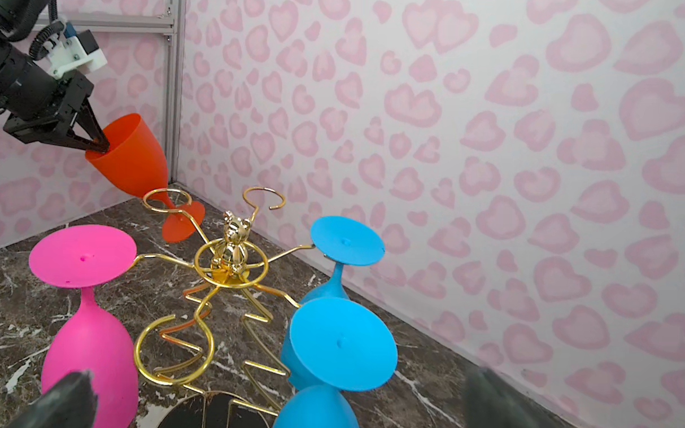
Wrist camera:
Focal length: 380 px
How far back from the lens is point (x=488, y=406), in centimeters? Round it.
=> 10 centimeters from the camera.
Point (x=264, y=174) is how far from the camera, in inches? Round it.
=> Approximately 35 inches.
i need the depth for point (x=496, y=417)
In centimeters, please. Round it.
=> Point (x=496, y=417) sits about 9 centimeters away.
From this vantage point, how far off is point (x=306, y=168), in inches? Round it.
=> About 33 inches from the camera.
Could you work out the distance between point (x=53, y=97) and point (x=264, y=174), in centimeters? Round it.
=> About 53 centimeters.
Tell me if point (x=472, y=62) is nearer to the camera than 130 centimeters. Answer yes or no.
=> yes
